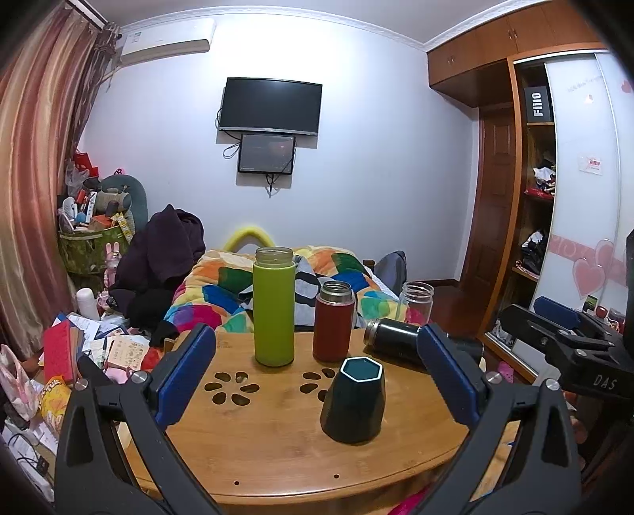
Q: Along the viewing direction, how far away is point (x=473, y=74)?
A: Estimated at 1.28 meters.
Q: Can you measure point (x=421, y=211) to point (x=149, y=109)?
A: approx 2.58 meters
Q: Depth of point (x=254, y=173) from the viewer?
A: That's 1.73 meters.
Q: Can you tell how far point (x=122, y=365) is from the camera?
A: Looks like 0.47 meters.
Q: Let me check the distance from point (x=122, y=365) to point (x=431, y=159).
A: Straight line: 2.57 meters.
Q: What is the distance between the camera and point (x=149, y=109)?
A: It's about 1.34 meters away.
